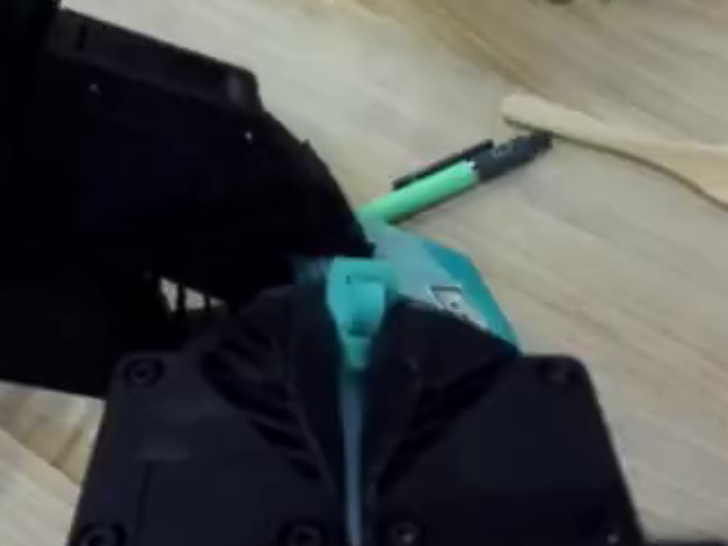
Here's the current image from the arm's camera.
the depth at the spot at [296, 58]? 36.7 centimeters
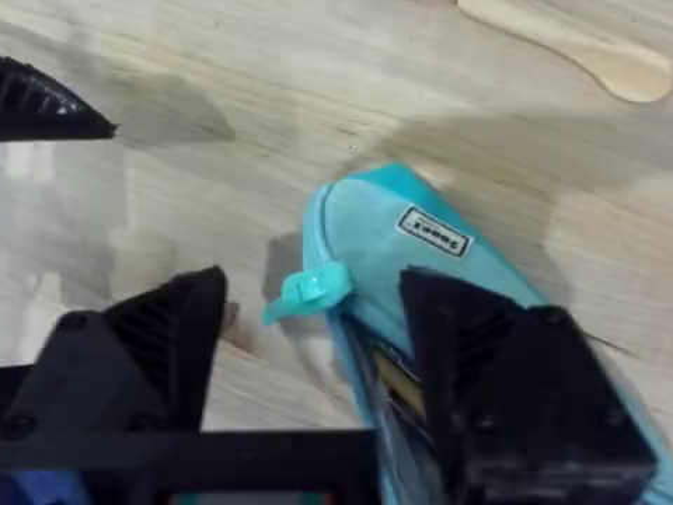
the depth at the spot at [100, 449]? 10.0 centimeters
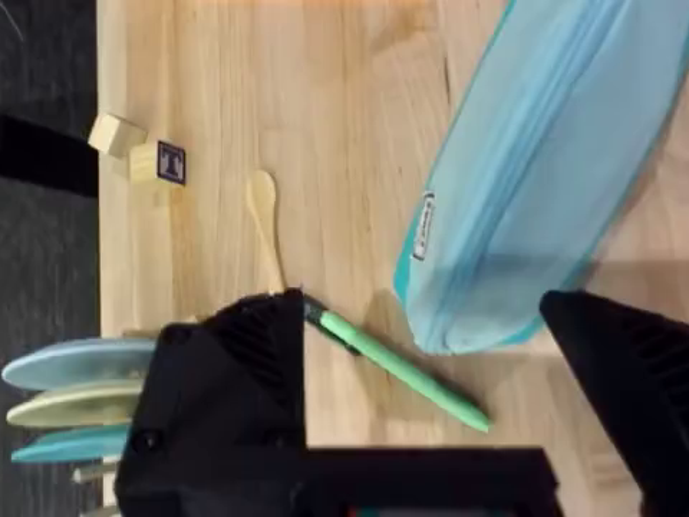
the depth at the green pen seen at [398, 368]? 29.9 centimeters
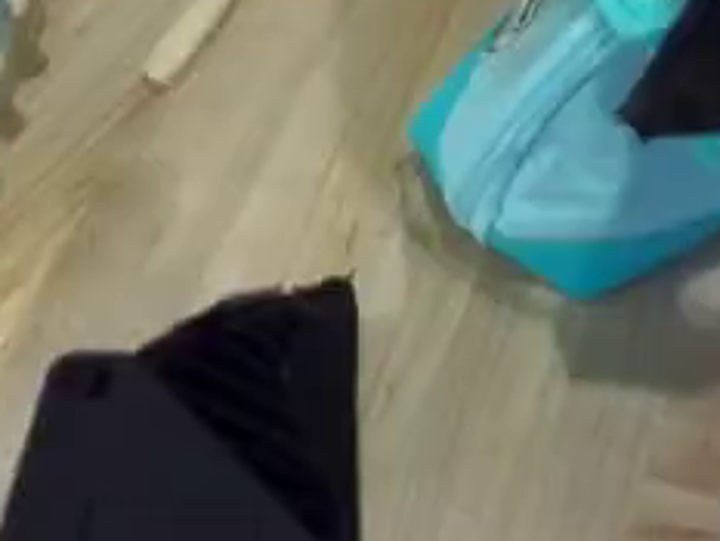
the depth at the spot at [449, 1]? 38.1 centimeters
